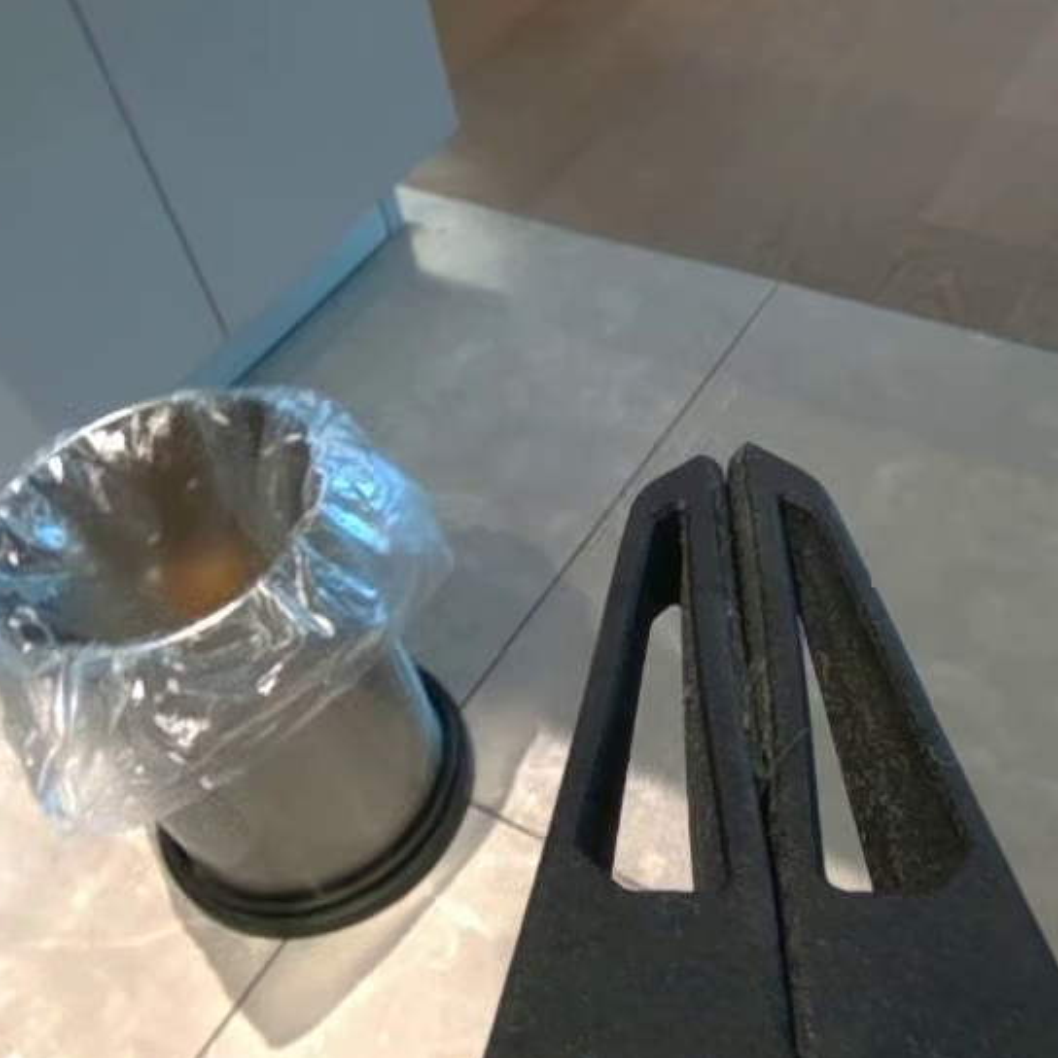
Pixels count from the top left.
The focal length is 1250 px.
Measured along its longest side, the trash bin at x=211, y=553 is about 13.8 in.
